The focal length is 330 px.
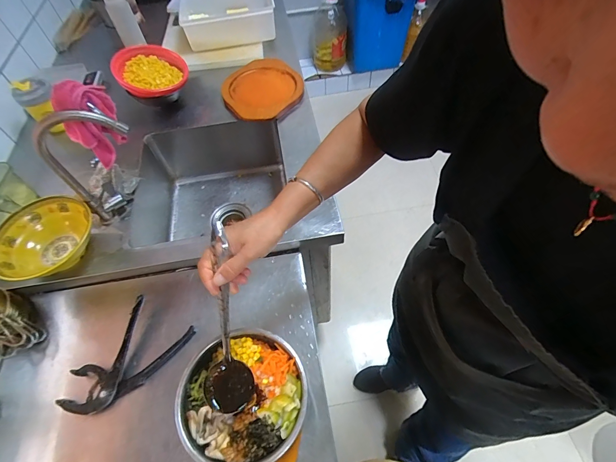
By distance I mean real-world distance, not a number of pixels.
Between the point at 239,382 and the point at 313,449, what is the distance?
0.571 ft

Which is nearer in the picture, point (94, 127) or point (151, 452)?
point (151, 452)

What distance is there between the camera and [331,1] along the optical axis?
5.907 feet

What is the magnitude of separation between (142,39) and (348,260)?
1.160 meters

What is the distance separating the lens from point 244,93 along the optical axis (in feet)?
2.969

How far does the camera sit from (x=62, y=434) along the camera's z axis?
533mm

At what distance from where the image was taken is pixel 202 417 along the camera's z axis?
0.476m

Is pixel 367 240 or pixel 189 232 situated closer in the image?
pixel 189 232

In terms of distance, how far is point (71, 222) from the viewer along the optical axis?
2.280ft

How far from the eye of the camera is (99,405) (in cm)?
54.3

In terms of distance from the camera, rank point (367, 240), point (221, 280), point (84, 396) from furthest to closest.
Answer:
point (367, 240), point (84, 396), point (221, 280)

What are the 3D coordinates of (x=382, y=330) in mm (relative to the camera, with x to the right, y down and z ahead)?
(312, 413, 1371)

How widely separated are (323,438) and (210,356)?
218 mm

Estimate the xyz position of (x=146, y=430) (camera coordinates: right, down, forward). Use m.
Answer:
(-0.260, 0.321, 0.530)

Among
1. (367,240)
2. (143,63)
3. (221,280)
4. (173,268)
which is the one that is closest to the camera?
(221,280)

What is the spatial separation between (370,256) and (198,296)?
39.39 inches

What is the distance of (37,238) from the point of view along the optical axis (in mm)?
671

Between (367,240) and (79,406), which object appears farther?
(367,240)

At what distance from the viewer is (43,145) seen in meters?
0.542

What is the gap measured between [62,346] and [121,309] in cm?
11.3

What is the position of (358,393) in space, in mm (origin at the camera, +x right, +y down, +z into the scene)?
(182, 588, 1191)

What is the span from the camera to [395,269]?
1503 mm

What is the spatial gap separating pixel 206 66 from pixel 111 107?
0.497 meters
